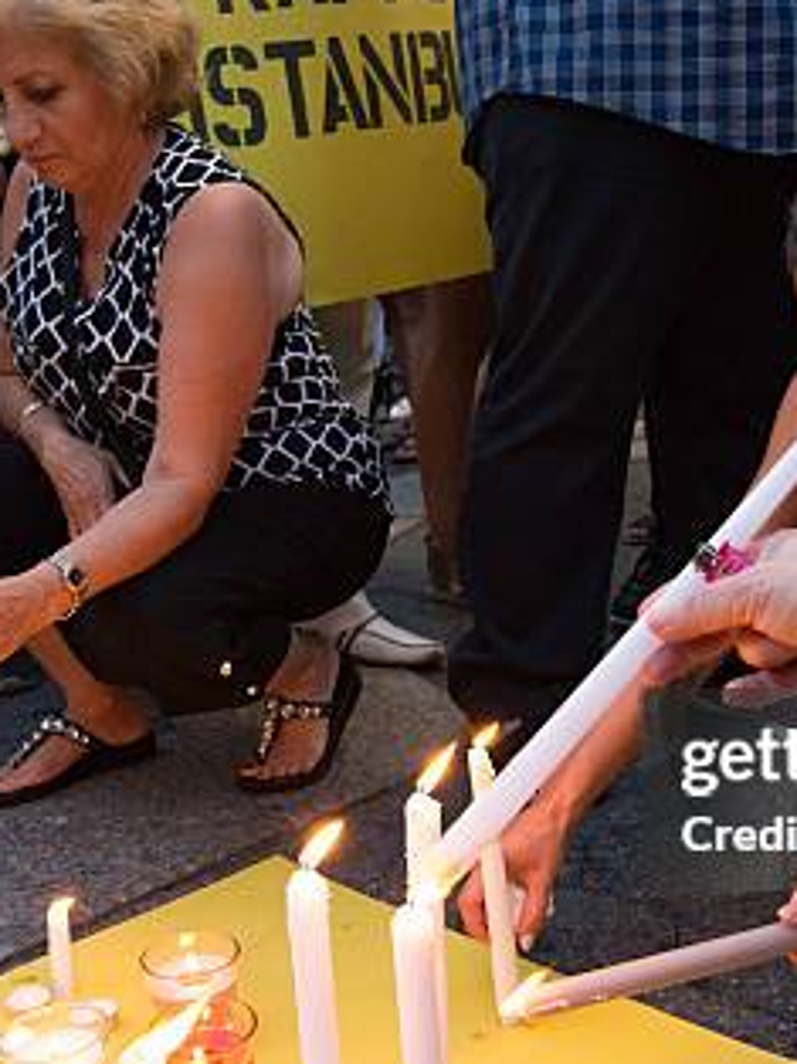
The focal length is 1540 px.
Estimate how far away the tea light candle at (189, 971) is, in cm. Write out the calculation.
Edge pixels: (139, 964), (239, 964)
True span ≈ 10.9 cm
Apparent span = 239 - 139 = 100 px
Depth = focal length × true span / apparent span = 1540 × 10.9 / 100 = 167.9 cm
